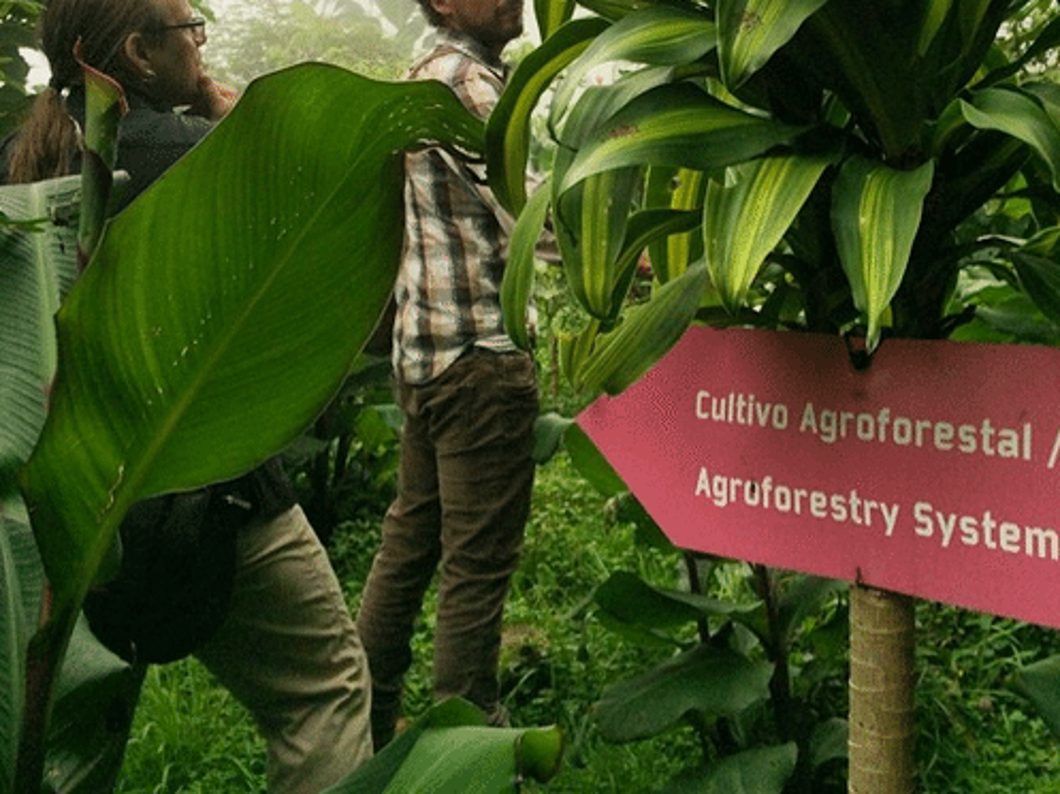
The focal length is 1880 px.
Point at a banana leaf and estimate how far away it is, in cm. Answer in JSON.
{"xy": [227, 304], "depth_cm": 216.6}
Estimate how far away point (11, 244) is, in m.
2.604
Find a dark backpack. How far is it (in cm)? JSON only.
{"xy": [169, 575], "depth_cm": 284.3}
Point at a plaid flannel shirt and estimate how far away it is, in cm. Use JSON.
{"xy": [451, 233], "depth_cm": 411.1}
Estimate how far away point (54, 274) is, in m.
2.612
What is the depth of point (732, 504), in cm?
223.6
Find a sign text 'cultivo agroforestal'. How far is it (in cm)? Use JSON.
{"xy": [879, 464], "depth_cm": 212.7}
